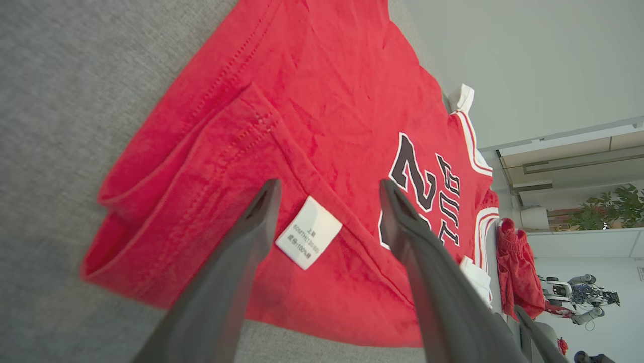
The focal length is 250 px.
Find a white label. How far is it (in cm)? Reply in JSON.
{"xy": [308, 240], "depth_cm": 12.1}
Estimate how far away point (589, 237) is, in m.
2.11
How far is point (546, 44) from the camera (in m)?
0.54
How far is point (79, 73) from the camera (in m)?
0.07
